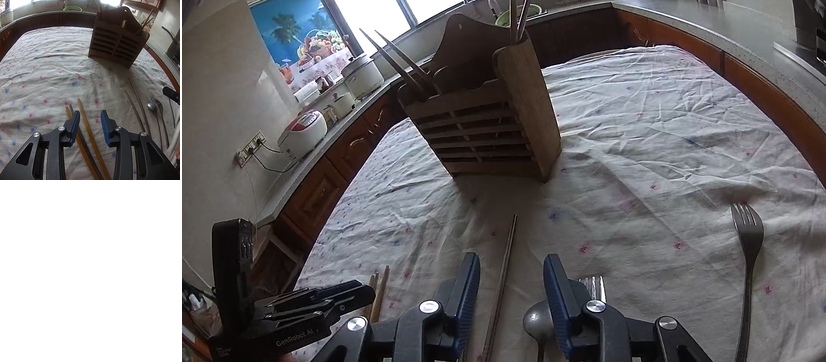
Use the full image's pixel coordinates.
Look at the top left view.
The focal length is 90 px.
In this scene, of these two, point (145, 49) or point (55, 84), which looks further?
point (145, 49)

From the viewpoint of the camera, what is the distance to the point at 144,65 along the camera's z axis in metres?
0.308

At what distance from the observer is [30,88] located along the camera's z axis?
149mm

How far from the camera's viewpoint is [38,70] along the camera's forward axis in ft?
0.589

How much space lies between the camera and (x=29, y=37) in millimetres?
280

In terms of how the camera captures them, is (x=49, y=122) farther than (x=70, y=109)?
No

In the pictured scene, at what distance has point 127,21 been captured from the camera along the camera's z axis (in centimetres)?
17.7

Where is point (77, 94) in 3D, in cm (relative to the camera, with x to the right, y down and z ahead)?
(-2.5, 0.9, 16.5)

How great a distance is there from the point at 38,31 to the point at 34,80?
1.209ft

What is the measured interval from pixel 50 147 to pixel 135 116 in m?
0.173

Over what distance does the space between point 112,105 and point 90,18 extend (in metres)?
1.336

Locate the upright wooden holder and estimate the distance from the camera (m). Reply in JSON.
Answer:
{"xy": [115, 41], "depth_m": 0.193}

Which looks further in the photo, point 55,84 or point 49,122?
point 55,84

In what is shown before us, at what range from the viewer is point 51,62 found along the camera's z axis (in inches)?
7.89

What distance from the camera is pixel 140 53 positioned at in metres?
0.372

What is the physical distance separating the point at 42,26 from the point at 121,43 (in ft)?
4.339

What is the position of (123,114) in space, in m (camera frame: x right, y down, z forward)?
(0.069, 0.050, 0.161)

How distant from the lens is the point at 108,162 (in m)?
0.103
